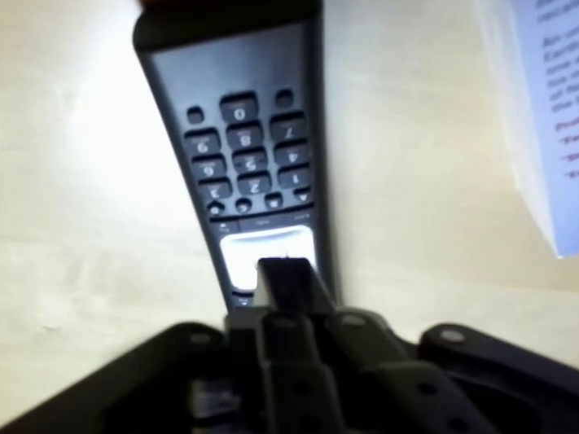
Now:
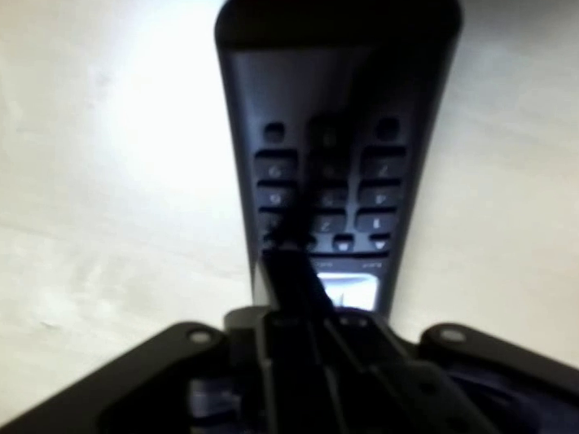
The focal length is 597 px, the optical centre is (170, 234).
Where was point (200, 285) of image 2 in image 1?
[180, 267]
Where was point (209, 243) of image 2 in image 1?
[181, 226]
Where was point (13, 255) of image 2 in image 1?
[10, 265]
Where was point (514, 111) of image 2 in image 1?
[408, 75]
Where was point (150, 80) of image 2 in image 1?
[108, 90]
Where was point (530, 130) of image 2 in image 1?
[425, 88]
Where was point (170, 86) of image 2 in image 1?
[125, 93]
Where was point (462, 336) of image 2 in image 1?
on the gripper
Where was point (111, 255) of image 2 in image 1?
[97, 251]
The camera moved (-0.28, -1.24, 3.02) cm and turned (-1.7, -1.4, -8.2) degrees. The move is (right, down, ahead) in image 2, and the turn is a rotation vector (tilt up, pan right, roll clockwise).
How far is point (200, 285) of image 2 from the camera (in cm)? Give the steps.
Same point in image 1: (180, 267)
Lens distortion: small
With the camera's turn undone = (180, 267) rotated by (1.7, 1.4, 8.2) degrees = (191, 251)
Shift in y = 251 - 285 = -34 px
Pixels from centre = 251 - 234 = 17 px
Depth = (focal length * move down - pixels from centre * move ahead) / shift = (597 * (-1.24) - 17 * 3.02) / (-34) = (-740.28 - 51.34) / (-34) = -791.62 / (-34) = 23.3 cm
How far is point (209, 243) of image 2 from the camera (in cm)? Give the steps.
Same point in image 1: (181, 226)
Lens distortion: small
With the camera's turn undone = (181, 226) rotated by (1.7, 1.4, 8.2) degrees = (198, 211)
Shift in y = 211 - 243 = -32 px
Pixels from centre = 211 - 234 = -23 px
Depth = (focal length * move down - pixels from centre * move ahead) / shift = (597 * (-1.24) - (-23) * 3.02) / (-32) = (-740.28 - (-69.46)) / (-32) = -670.82 / (-32) = 21.0 cm
